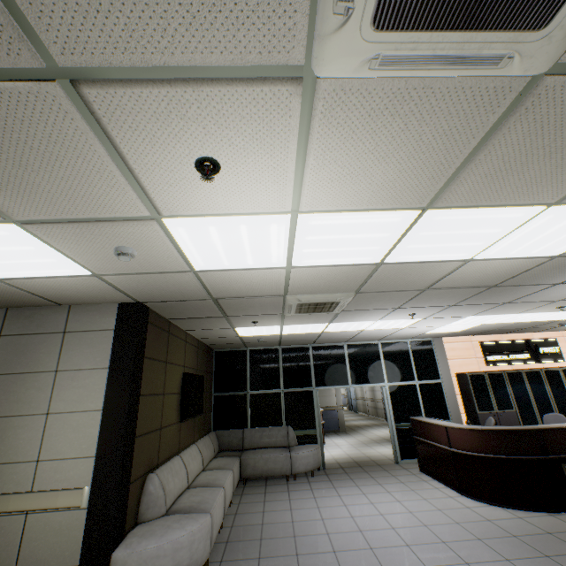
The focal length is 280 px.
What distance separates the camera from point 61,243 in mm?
2311

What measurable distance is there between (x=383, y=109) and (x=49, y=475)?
4.65 metres

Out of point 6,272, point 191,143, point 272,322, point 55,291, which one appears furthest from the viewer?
point 272,322

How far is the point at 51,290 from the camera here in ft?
10.7

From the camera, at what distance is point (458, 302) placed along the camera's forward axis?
488 cm

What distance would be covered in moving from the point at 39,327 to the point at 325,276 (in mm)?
3781

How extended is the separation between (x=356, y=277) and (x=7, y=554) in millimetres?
4731

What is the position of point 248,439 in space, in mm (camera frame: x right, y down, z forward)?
(-931, 4160, 7543)

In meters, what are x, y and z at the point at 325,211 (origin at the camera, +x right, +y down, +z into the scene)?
(0.32, -0.53, 2.12)

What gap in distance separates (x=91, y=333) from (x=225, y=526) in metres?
3.81

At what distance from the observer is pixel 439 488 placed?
5.73m

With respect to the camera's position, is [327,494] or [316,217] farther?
[327,494]

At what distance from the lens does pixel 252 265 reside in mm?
2936

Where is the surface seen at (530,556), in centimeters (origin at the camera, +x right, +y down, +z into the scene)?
(300, 332, 344)

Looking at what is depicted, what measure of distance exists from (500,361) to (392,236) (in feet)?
28.8

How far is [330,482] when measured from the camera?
648cm

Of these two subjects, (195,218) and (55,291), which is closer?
(195,218)

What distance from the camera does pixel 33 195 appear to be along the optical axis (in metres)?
1.75

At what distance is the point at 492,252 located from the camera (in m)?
2.96

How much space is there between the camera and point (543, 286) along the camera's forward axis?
4.26 m

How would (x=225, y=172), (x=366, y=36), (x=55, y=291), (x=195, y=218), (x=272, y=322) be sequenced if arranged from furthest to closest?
(x=272, y=322) > (x=55, y=291) > (x=195, y=218) > (x=225, y=172) > (x=366, y=36)

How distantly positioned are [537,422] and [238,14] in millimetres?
10688

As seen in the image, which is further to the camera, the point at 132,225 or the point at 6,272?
the point at 6,272
